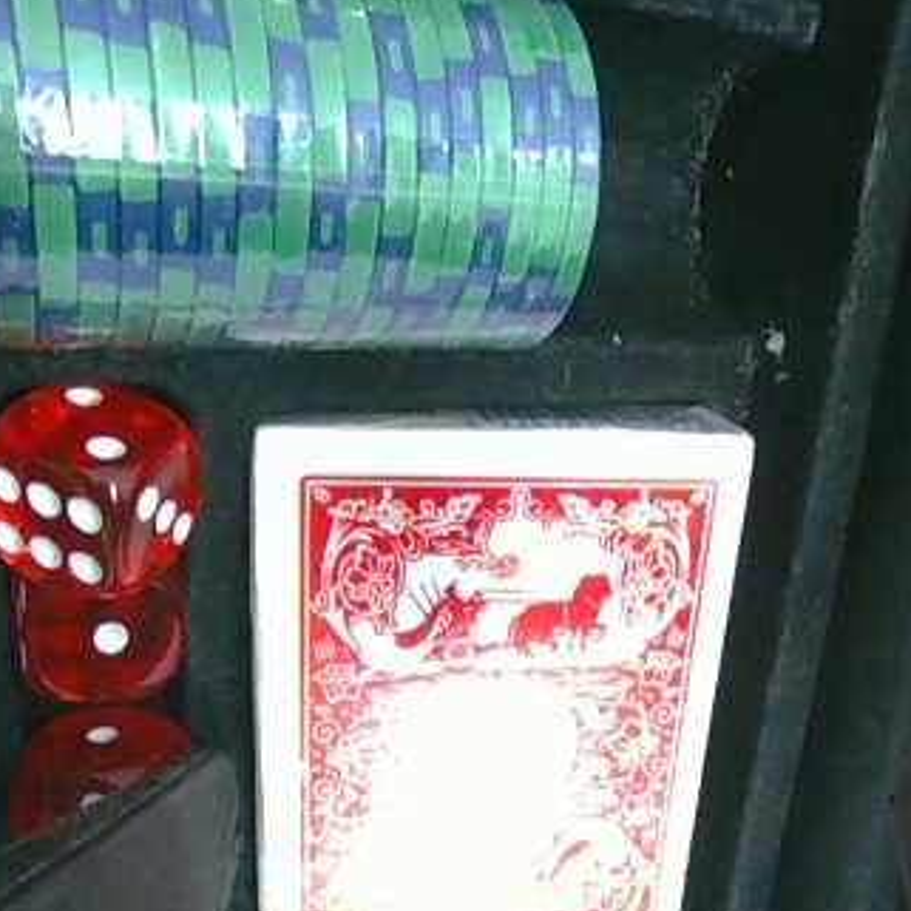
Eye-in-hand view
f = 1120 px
Work out how far left or right the red die near [92, 469] is from the claw. Measure in meters. Answer in JSON. Positive means right.

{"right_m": -0.047}

